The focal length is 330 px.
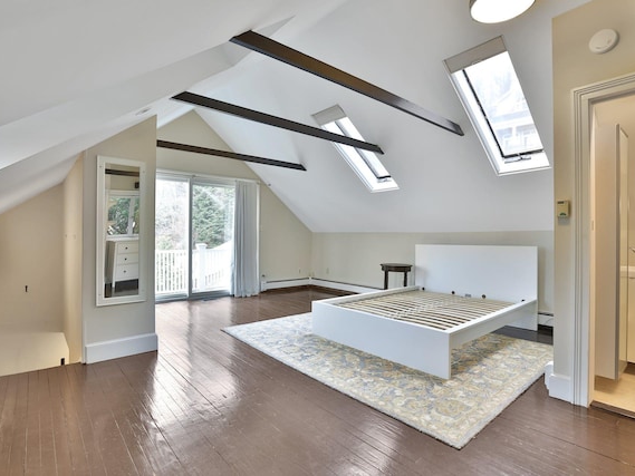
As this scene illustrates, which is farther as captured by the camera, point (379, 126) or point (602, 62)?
point (379, 126)

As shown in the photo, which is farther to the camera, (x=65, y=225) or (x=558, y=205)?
(x=65, y=225)

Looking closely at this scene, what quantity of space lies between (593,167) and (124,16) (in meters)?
2.84

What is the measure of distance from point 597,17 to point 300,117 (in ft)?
11.5

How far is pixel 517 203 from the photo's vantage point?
4.18 metres

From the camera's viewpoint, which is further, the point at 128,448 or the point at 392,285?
the point at 392,285

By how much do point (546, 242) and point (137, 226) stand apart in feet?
16.1

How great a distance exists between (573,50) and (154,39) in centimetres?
266

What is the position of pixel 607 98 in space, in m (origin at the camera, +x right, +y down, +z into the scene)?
(1.93, -0.93, 2.20)

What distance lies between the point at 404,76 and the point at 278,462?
3576 millimetres

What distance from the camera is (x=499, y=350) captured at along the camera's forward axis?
3394mm

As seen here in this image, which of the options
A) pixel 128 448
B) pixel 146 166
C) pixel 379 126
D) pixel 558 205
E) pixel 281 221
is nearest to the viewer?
pixel 128 448

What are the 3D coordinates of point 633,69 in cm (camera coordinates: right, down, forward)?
(197, -105, 207)

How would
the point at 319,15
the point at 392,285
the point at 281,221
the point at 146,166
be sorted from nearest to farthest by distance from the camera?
the point at 319,15 < the point at 146,166 < the point at 392,285 < the point at 281,221

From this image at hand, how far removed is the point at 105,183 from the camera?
3.23 m

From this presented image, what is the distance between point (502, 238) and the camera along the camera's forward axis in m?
4.70

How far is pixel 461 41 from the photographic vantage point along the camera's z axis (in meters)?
2.91

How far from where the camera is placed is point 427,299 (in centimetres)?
461

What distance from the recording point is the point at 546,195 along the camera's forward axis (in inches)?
154

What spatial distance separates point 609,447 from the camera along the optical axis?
1.85 metres

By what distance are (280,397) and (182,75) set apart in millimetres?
2395

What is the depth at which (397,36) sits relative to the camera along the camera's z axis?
313cm

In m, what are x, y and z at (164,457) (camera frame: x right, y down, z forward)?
(-0.83, 1.19, 1.79)
